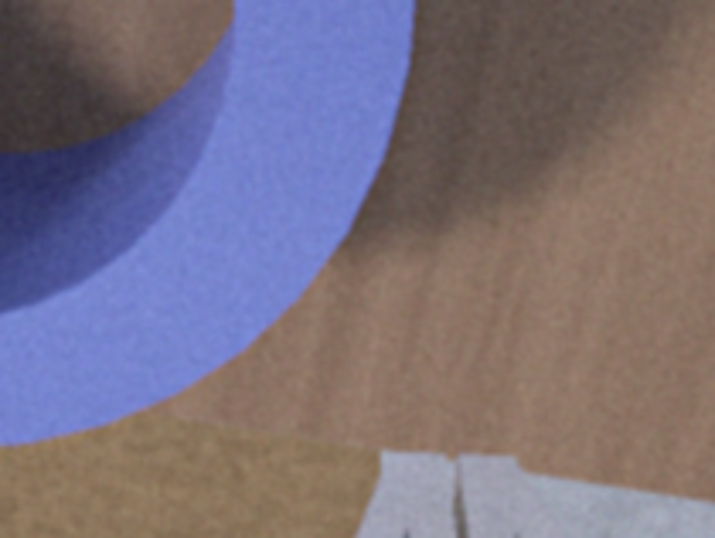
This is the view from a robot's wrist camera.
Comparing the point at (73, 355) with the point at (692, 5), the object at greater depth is the point at (692, 5).
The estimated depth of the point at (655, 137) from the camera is 0.19 metres.
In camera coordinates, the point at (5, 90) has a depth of 0.18 metres.
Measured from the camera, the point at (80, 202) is 0.17 metres away.
